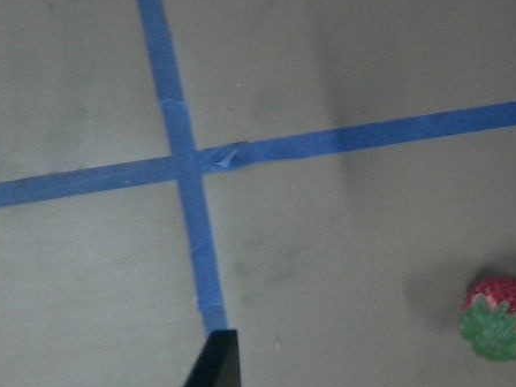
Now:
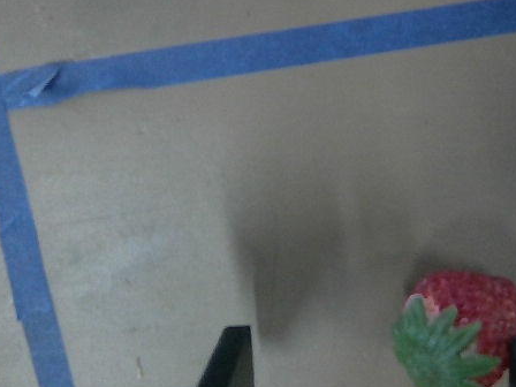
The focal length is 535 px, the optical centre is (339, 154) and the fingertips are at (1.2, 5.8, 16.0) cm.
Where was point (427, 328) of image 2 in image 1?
[490, 315]
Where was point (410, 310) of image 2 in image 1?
[477, 303]
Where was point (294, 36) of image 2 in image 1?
[393, 125]
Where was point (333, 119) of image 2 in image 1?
[417, 178]
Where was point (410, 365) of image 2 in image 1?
[478, 339]
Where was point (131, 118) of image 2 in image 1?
[284, 178]
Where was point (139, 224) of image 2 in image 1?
[284, 247]
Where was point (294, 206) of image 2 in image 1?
[388, 235]
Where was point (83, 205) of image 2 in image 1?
[248, 235]
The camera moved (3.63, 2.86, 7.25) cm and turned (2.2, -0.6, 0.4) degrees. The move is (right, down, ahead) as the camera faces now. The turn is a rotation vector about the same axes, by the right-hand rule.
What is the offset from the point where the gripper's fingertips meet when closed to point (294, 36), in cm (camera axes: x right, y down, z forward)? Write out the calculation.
In image 1: (393, 125)
Lens distortion: small
With the camera's turn undone = (393, 125) rotated by (-2.2, 0.6, -0.4) degrees = (398, 145)
Shift in y = 145 - 36 = 109 px
Pixels from centre = 145 - 154 = -9 px
Depth = (focal length * move down - pixels from centre * move ahead) / shift = (535 * 2.86 - (-9) * 7.25) / 109 = (1530.1 - (-65.25)) / 109 = 1595.35 / 109 = 14.6 cm
Right of the camera = (x - centre x) * depth / focal length = (294 - 339) * 14.6 / 535 = -1.2 cm
Down from the camera = (y - centre y) * depth / focal length = (36 - 154) * 14.6 / 535 = -3.2 cm
From the fingertips = (right, down, depth) - fingertips = (-1.2, -3.2, 14.6) - (1.2, 5.8, 16.0) = (-2.4, -9.0, -1.4) cm
Between the fingers? no
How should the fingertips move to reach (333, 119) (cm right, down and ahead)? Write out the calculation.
In image 1: (417, 178)
Lens distortion: small
With the camera's turn undone = (417, 178) rotated by (-2.2, 0.6, -0.4) degrees = (423, 198)
Shift in x = 423 - 333 = 90 px
Pixels from centre = 423 - 339 = 84 px
Depth = (focal length * move right - pixels from centre * move ahead) / shift = (535 * 3.63 - 84 * 7.25) / 90 = (1942.05 - 609) / 90 = 1333.05 / 90 = 14.8 cm
Right of the camera = (x - centre x) * depth / focal length = (333 - 339) * 14.8 / 535 = -0.2 cm
Down from the camera = (y - centre y) * depth / focal length = (119 - 154) * 14.8 / 535 = -1.0 cm
From the fingertips = (right, down, depth) - fingertips = (-0.2, -1.0, 14.8) - (1.2, 5.8, 16.0) = (-1.4, -6.8, -1.2) cm
Between the fingers? no
